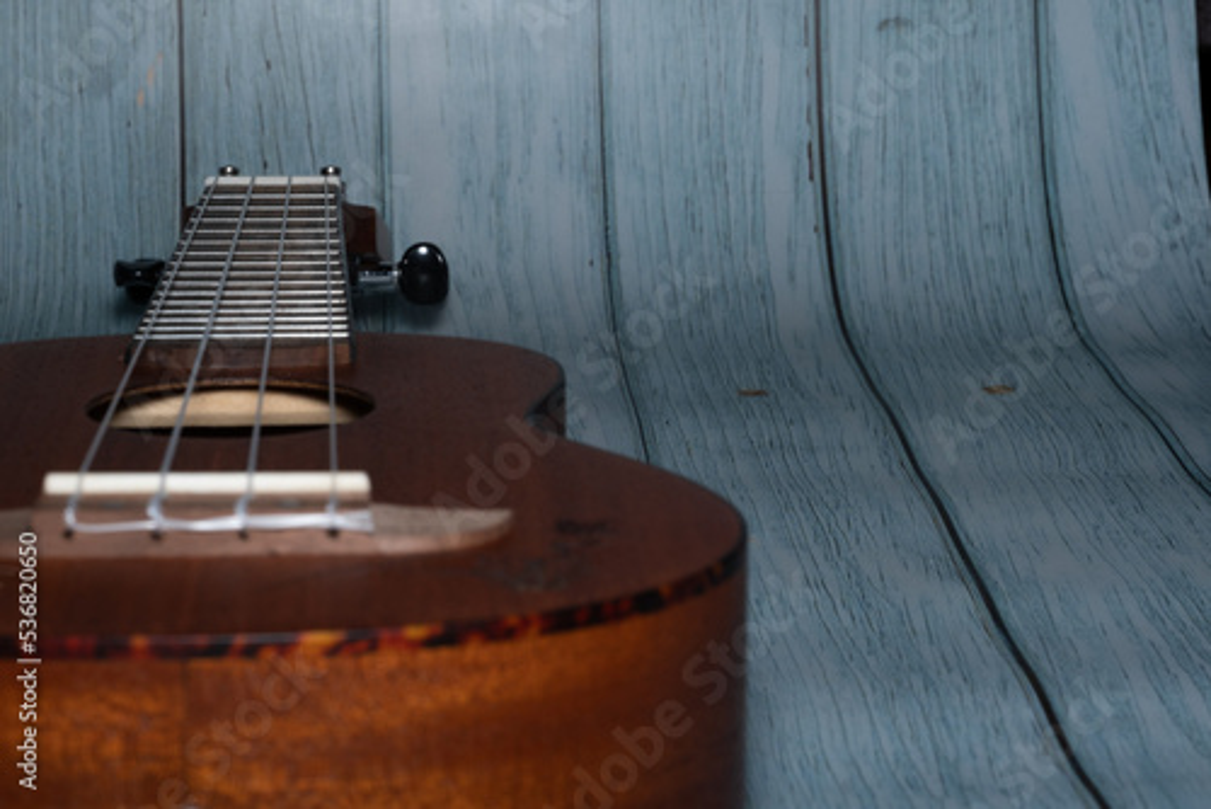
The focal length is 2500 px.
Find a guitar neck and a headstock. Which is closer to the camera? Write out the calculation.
Guitar neck: at (257, 272), depth ~ 58.8 cm
Headstock: at (359, 260), depth ~ 66.9 cm
Comparison: 58.8 < 66.9
Closer to the camera: guitar neck
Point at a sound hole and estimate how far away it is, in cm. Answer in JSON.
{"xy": [233, 410], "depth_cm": 53.3}
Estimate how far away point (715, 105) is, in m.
0.784
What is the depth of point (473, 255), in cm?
77.1
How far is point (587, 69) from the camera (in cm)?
78.3
